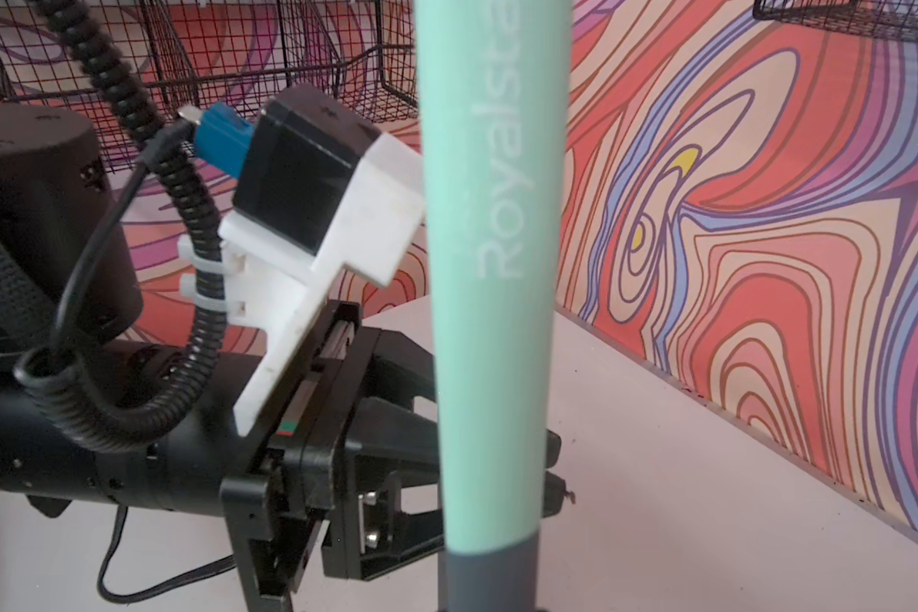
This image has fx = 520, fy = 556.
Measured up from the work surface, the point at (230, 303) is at 30.9 cm.
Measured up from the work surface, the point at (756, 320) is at 9.8 cm.
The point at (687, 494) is 0.0 cm above the work surface.
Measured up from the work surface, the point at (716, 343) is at 5.1 cm.
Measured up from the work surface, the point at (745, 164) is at 24.2 cm.
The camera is 39.6 cm above the work surface.
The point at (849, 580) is 0.0 cm above the work surface.
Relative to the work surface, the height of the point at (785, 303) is 12.9 cm.
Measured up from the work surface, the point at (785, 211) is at 21.4 cm.
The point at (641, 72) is 30.2 cm above the work surface.
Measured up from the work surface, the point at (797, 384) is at 5.6 cm.
